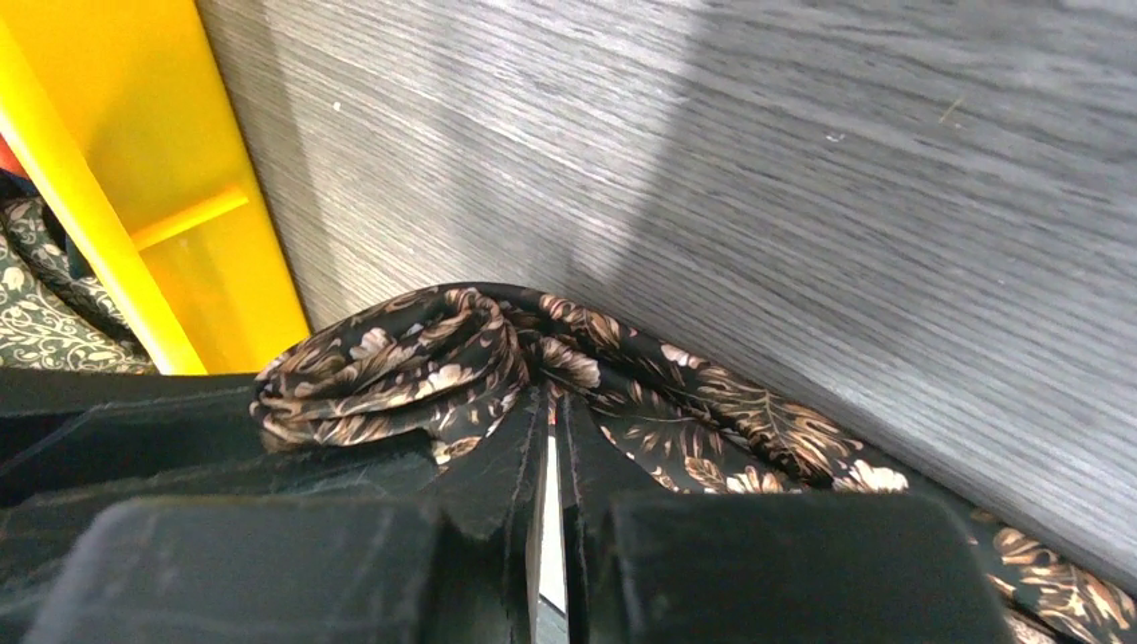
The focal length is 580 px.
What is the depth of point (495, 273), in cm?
15.8
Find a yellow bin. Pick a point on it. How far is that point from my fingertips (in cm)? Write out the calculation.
Where the fingertips would meet: at (549, 399), depth ≈ 14.9 cm
Yellow bin: at (120, 130), depth ≈ 16.6 cm
Ahead = object depth − fingertip depth = 16.6 − 14.9 = 1.7 cm
Right of the fingertips ≈ -12.5 cm
Down from the fingertips ≈ -7.5 cm
Distance = √(ahead² + right² + down²) = √(1.7² + (-12.5)² + (-7.5)²) = 14.7 cm
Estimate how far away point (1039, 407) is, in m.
0.09
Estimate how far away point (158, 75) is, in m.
0.17
